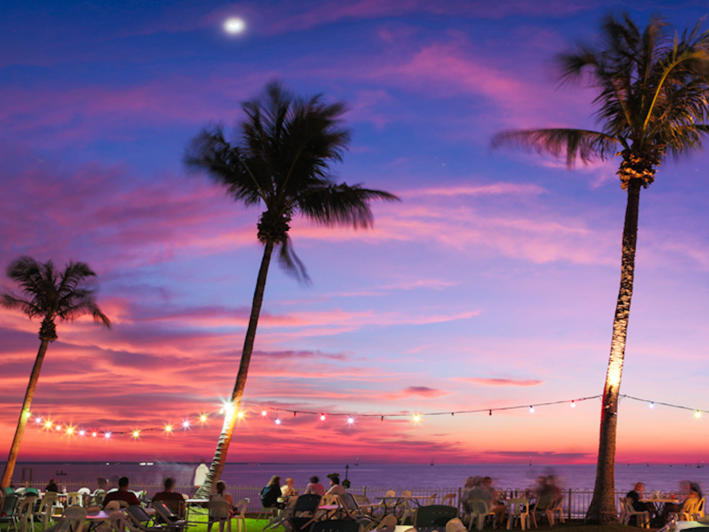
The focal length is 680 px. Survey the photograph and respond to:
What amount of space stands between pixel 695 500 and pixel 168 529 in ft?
38.7

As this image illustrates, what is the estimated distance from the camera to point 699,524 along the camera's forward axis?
26.3ft

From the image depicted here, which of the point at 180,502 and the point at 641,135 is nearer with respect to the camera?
the point at 180,502

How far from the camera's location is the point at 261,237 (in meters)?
20.8

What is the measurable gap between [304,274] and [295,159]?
3740 mm

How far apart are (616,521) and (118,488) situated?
11113 mm

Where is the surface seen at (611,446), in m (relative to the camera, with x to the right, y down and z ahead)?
(6.06, 4.25, 16.01)

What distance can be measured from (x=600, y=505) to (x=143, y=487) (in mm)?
18968

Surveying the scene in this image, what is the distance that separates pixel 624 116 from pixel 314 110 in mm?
8998

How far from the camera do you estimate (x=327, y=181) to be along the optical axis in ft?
71.4

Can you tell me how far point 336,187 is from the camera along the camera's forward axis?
2165 centimetres

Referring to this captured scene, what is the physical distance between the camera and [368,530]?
10.2 meters

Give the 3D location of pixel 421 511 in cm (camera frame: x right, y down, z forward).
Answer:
(108, 395, 1097)

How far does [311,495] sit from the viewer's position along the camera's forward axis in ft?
43.9

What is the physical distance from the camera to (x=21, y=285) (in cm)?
2834

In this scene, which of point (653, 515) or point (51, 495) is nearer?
point (51, 495)

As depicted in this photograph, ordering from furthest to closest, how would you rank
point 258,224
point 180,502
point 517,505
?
point 258,224 > point 517,505 > point 180,502

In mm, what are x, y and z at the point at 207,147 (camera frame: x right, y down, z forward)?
(-4647, -3727, 21584)

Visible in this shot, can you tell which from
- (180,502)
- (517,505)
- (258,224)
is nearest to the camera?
(180,502)

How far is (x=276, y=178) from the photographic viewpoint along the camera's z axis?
21403mm

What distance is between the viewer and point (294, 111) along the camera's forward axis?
69.3ft

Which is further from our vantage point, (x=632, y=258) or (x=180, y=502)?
(x=632, y=258)

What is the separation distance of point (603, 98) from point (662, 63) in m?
1.72
